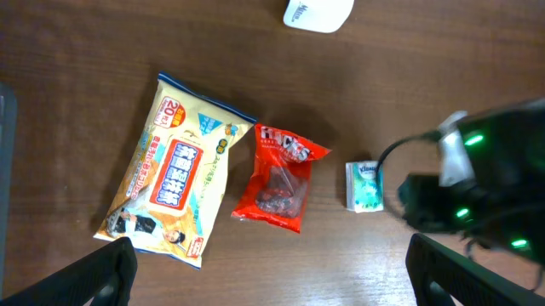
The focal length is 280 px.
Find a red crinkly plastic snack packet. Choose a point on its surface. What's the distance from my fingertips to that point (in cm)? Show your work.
Where the fingertips would meet: at (270, 251), depth: about 9.5 cm
Red crinkly plastic snack packet: at (273, 201), depth: about 36.2 cm
Ahead = object depth - fingertip depth = 36.2 - 9.5 = 26.7 cm
Right of the fingertips: about 0.1 cm
Down from the fingertips: about 2.8 cm
Distance = sqrt(ahead^2 + right^2 + down^2) = sqrt(26.7^2 + 0.1^2 + 2.8^2) = 26.8 cm
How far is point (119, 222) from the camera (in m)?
0.331
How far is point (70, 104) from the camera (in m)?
0.348
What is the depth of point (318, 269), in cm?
42.6
